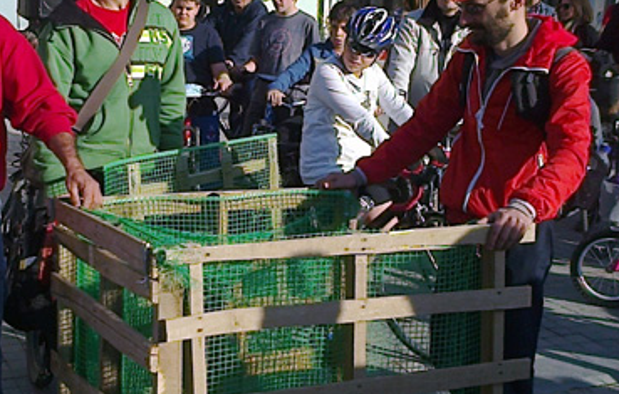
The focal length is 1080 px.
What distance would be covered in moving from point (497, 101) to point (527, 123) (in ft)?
0.42

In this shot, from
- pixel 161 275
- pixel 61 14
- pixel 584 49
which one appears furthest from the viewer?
pixel 584 49

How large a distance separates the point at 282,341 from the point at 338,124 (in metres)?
2.68

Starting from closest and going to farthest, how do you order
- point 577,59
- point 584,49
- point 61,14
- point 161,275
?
point 161,275 < point 577,59 < point 61,14 < point 584,49

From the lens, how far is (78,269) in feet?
12.1

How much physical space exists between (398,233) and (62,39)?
6.63ft

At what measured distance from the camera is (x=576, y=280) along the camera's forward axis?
707 centimetres

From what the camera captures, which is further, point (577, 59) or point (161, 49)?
point (161, 49)

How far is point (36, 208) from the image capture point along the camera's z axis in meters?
4.98

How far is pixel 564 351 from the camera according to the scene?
20.0 ft

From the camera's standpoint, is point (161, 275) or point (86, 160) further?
point (86, 160)

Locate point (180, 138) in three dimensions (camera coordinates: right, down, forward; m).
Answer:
(-0.61, -0.28, 5.08)

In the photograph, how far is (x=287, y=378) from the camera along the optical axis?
11.0 feet

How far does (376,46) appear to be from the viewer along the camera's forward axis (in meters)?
5.68

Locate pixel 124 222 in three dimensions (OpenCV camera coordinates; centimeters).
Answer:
(-60, 8, 347)

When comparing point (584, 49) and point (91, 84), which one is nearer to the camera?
point (91, 84)

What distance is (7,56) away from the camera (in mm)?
3960

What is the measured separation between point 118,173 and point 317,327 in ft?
4.76

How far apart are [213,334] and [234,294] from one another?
0.16 meters

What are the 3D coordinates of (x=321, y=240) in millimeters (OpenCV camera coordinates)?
(34, 130, 3213)

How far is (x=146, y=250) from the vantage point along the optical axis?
118 inches

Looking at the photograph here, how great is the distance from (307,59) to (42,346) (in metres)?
3.85

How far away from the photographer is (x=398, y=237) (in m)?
3.32
